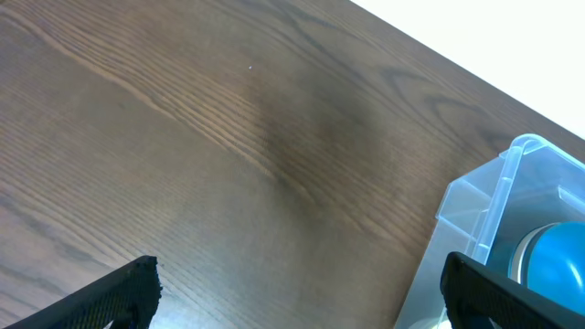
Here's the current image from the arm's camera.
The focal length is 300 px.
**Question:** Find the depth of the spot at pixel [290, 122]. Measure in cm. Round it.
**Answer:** 43

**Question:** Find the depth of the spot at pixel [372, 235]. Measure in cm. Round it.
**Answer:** 40

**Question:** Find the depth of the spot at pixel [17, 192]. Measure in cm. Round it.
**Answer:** 34

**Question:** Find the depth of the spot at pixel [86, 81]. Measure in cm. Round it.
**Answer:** 39

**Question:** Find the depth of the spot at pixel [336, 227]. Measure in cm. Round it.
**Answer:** 40

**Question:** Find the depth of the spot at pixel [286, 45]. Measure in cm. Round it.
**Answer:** 47

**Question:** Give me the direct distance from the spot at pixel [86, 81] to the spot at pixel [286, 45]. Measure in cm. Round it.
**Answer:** 29

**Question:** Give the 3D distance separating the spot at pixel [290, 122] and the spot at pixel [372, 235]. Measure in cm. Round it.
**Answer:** 19

